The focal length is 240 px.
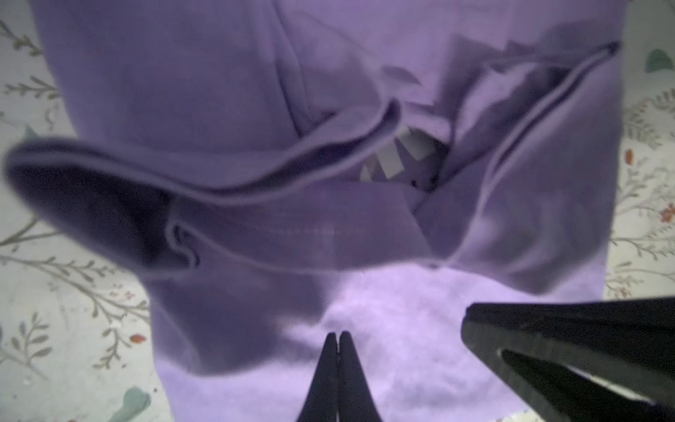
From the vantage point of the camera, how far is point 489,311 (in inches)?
3.76

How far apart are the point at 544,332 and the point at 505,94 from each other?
80mm

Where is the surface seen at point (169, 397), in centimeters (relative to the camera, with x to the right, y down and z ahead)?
(-7.5, 7.8, 10.5)

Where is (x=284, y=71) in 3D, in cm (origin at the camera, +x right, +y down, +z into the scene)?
(-1.7, -4.2, 7.6)

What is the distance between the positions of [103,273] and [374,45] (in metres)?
0.140

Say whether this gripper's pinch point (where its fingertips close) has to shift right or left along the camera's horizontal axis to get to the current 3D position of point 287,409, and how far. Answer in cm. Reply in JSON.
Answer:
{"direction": "left", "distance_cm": 2.5}

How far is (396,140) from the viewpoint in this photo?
4.35 inches

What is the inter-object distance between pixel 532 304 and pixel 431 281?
0.045m

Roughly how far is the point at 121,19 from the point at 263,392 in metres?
0.144

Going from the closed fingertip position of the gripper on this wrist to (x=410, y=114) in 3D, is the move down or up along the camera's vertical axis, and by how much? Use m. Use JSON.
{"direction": "up", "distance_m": 0.084}

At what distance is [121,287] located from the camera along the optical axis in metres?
0.103

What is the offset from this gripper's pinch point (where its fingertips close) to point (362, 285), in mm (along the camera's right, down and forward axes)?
(13, -16, 25)

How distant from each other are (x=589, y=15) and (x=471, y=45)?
7.7 centimetres

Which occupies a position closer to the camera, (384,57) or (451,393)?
(384,57)

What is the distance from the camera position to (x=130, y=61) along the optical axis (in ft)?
0.242

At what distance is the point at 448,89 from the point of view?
0.300ft

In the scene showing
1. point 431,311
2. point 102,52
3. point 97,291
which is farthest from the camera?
point 431,311

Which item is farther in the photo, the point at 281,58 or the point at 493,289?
the point at 493,289

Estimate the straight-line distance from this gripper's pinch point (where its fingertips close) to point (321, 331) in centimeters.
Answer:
2.0

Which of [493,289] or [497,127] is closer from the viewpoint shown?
[497,127]

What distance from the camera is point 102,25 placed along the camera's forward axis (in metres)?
0.070

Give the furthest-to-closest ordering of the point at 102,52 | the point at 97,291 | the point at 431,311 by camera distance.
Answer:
the point at 431,311 → the point at 97,291 → the point at 102,52

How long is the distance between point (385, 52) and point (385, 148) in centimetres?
3.6

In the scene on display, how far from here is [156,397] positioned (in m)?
0.120

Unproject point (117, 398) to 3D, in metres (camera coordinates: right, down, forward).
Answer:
(-0.108, 0.086, 0.115)

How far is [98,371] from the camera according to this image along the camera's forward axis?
11.0 cm

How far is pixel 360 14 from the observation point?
8.2 centimetres
